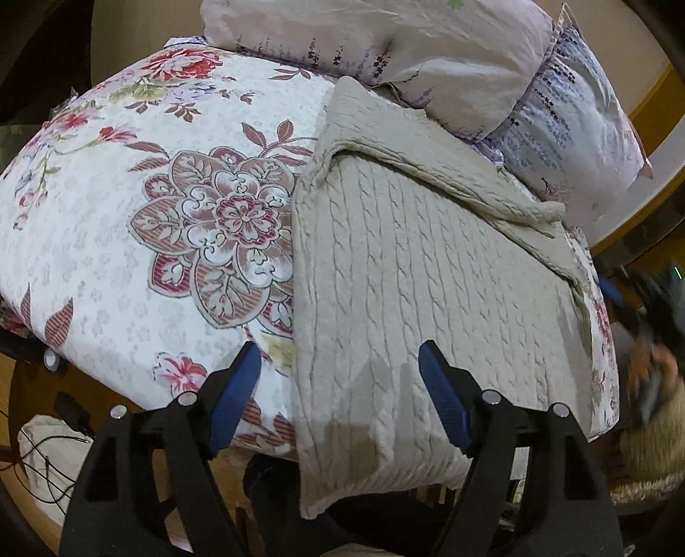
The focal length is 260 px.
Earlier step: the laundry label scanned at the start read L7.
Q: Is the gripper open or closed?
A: The gripper is open.
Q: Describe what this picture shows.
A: A beige cable-knit garment lies partly folded on a bed with a floral cover and pillows, with the two black and blue gripper fingers in front of it.
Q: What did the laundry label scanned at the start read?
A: The laundry label read L7.
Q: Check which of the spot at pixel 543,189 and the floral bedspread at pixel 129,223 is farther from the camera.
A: spot at pixel 543,189
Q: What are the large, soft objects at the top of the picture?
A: Two pillows
